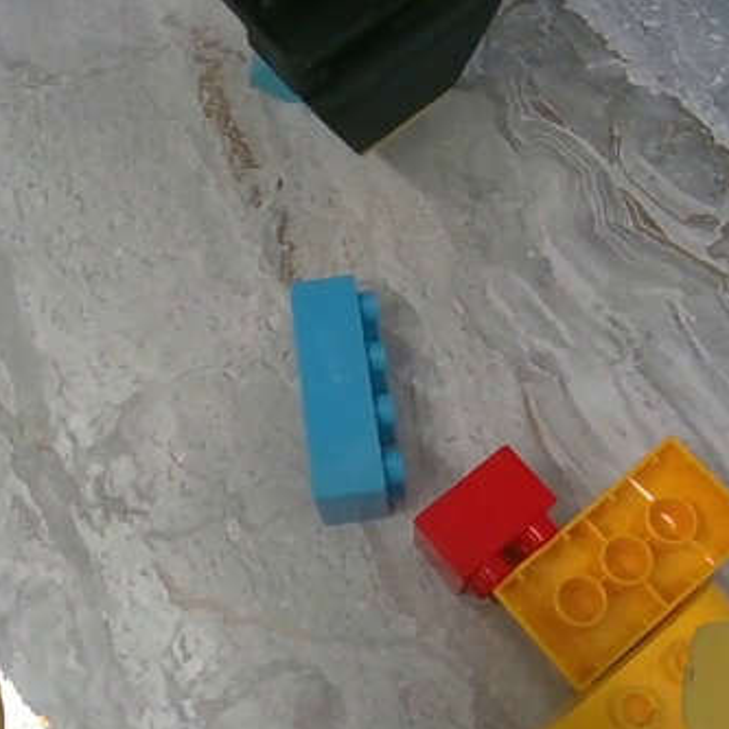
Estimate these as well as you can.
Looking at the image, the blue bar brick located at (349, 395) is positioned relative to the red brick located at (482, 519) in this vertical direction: up.
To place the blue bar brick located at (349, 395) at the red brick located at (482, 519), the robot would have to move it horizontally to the right in the image.
